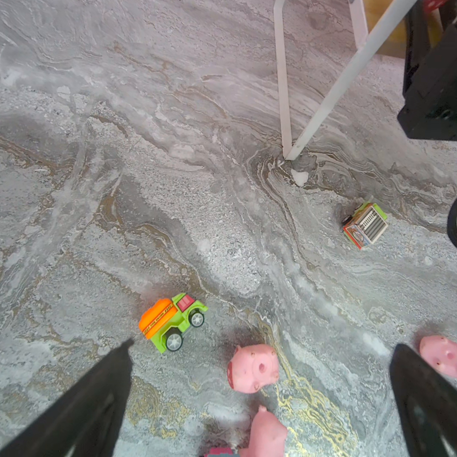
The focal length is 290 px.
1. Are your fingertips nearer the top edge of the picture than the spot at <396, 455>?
Yes.
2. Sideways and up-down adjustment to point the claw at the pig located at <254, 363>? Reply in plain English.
Just 0.006 meters left and 0.131 meters down.
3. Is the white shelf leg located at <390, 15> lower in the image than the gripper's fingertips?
No.
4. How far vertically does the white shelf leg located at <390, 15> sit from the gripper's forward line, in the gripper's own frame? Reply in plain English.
Moving 0.100 meters up aligns it.
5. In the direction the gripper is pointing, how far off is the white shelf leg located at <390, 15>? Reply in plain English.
0.121 meters from the fingertips.
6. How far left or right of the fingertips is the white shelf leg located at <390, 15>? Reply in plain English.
Something like 0.071 meters right.
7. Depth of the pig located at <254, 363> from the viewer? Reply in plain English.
0.233 meters or so.
